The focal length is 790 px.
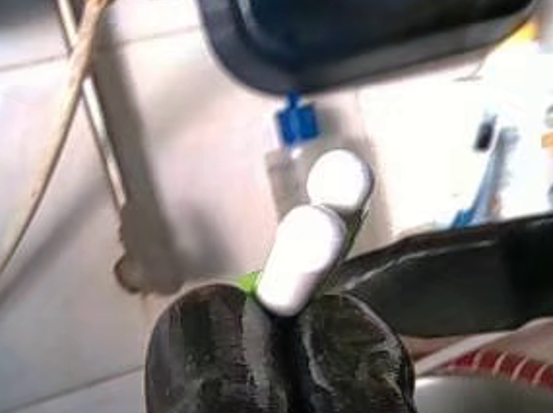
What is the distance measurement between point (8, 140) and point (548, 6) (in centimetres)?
48.8

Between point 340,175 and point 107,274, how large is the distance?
0.507 m

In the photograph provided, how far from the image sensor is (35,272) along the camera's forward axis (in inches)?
21.88

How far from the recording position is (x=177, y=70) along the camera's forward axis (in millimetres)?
608

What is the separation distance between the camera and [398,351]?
3.31 inches

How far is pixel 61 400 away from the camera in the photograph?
1.833 feet

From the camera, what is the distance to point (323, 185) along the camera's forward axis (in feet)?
0.300

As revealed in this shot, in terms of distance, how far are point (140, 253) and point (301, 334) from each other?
44.7 centimetres

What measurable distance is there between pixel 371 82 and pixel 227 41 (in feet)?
0.432

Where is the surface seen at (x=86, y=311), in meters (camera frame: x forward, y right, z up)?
(0.569, -0.143, -0.078)

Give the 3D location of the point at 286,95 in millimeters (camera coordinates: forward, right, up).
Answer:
(633, 6, 86)

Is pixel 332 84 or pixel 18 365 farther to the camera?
pixel 332 84

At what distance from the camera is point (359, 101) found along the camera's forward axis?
667 mm

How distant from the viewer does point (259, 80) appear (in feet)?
2.025

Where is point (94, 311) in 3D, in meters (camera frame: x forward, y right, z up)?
(0.572, -0.137, -0.078)

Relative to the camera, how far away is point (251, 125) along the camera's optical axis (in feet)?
2.065

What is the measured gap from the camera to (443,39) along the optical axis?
2.046ft

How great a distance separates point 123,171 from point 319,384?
504 mm

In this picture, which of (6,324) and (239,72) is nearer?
(6,324)

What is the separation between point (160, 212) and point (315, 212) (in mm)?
515

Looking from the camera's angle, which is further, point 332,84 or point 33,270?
point 332,84
